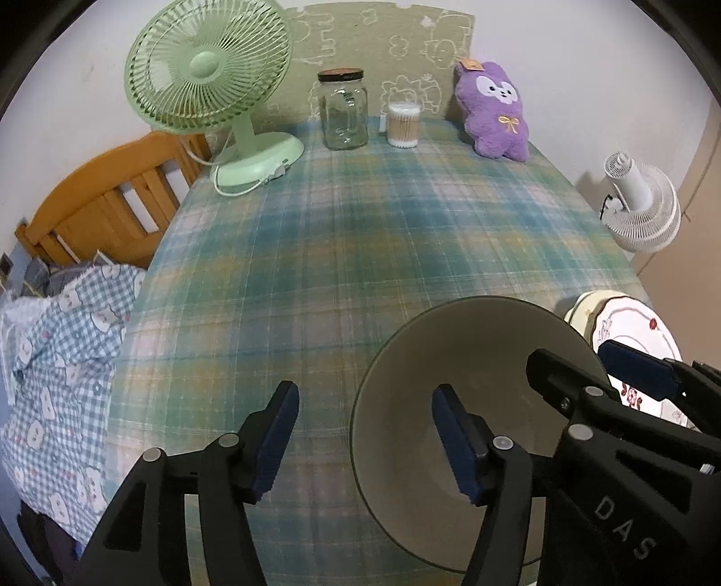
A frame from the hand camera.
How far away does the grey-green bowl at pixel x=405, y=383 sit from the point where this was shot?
Approximately 5.0 inches.
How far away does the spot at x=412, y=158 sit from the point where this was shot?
Approximately 15.5 inches.
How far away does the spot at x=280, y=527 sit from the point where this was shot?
Approximately 6.1 inches.
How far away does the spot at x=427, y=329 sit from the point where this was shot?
Approximately 5.1 inches.
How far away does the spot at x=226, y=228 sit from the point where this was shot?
Approximately 12.5 inches.
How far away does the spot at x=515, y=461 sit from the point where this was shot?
Approximately 2.4 inches.
